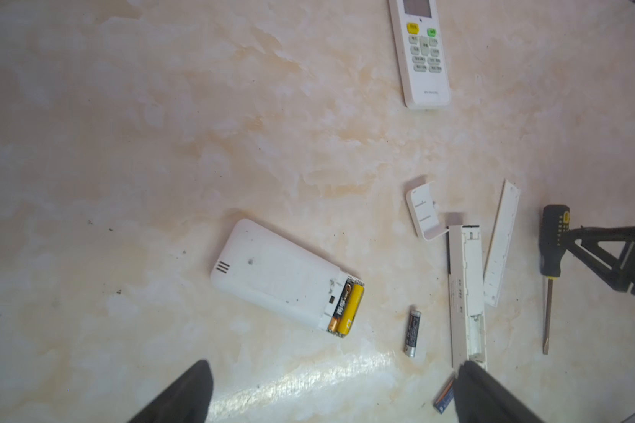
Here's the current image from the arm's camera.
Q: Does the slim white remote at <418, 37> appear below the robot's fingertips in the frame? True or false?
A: false
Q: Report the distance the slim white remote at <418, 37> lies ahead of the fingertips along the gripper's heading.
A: roughly 26.3cm
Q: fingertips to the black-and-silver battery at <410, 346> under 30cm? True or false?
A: true
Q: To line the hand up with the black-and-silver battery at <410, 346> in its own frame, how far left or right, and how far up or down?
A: right 8.1cm, then down 12.9cm
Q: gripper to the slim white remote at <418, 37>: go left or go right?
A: right
